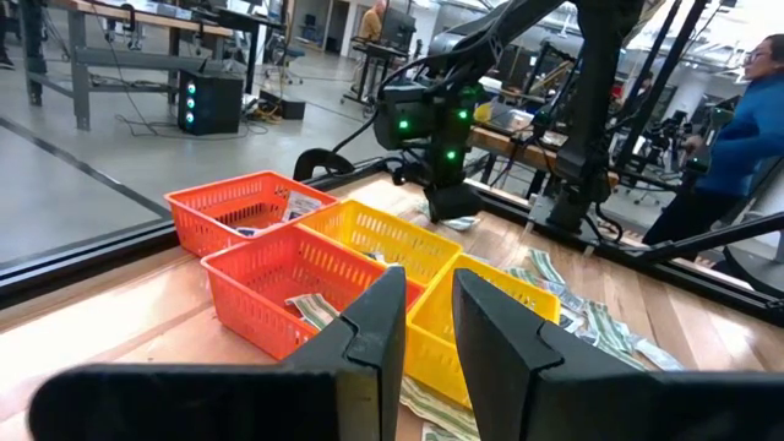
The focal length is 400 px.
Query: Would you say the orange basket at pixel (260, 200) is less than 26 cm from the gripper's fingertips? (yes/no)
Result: No
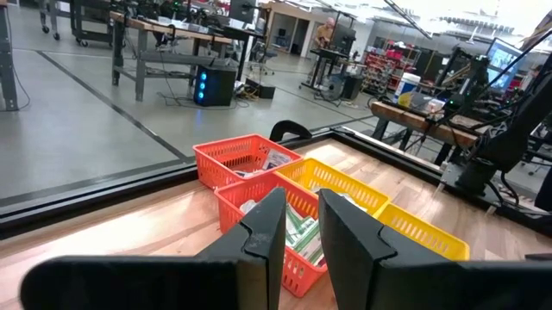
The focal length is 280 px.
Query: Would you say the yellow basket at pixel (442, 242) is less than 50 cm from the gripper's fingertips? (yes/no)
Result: Yes
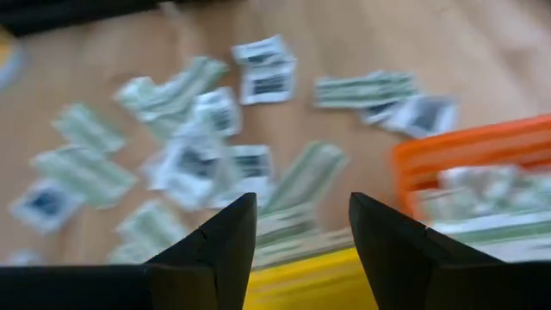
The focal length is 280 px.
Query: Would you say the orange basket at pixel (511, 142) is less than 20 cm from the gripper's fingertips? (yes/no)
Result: Yes
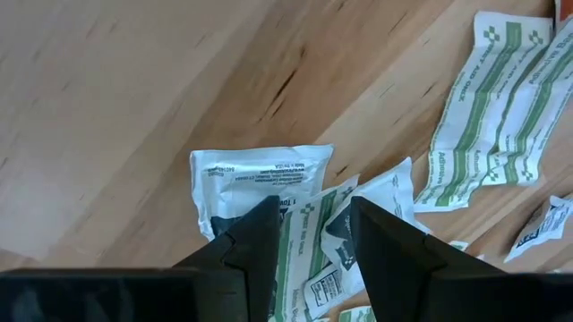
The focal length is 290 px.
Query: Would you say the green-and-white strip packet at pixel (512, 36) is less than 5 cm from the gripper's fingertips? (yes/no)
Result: No
